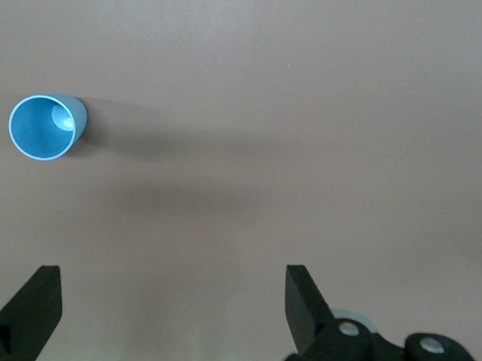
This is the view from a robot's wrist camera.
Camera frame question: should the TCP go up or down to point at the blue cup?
Pointing the TCP at the blue cup means moving it in the image up.
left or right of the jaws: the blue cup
With the gripper as reference, the blue cup sits to the left.
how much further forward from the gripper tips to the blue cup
For the fingertips to be even with the blue cup, the arm must advance 37.2 centimeters.
